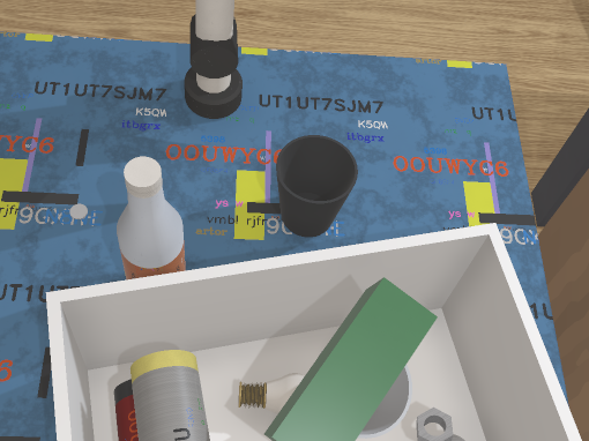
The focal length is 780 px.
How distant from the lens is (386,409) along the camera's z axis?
70.6cm

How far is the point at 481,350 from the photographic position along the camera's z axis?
2.501 ft

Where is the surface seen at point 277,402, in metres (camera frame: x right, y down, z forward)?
(-0.016, 0.174, 0.745)

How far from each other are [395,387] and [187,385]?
18.8 cm

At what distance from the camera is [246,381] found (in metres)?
0.789

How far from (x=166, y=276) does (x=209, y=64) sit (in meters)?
0.310

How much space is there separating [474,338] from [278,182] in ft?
0.832

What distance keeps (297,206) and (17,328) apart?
1.025ft

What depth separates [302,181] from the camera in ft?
2.923

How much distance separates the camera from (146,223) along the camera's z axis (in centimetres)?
67.3

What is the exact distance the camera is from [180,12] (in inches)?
90.87

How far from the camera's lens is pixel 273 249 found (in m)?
0.870

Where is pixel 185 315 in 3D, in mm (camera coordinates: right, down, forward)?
(-100, 88, 715)

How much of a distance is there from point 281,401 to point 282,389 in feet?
0.036

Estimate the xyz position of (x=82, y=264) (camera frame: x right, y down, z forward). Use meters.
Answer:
(-0.228, 0.048, 0.839)

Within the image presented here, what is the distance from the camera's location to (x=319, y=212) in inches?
32.18

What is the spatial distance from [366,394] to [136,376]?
0.649 feet

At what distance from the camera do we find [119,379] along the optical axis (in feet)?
2.551
